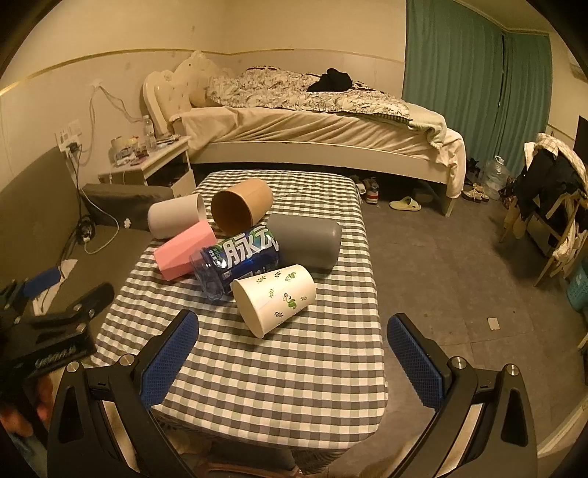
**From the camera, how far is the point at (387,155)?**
Approximately 1159 mm.

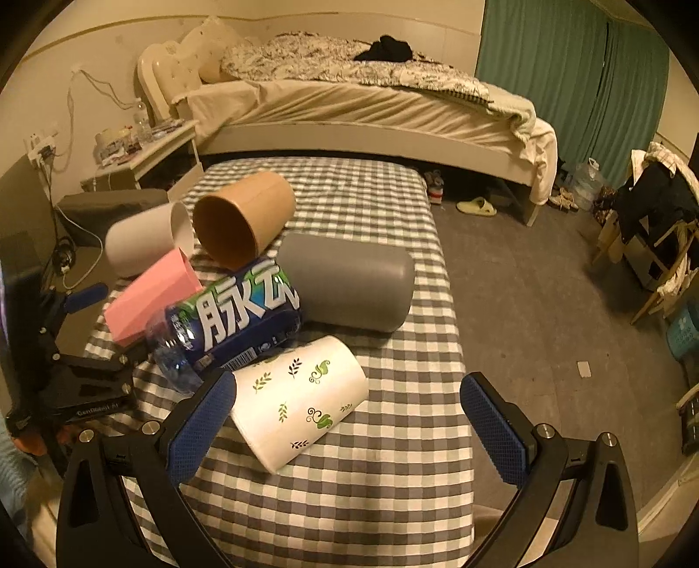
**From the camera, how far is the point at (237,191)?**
Approximately 217 mm.

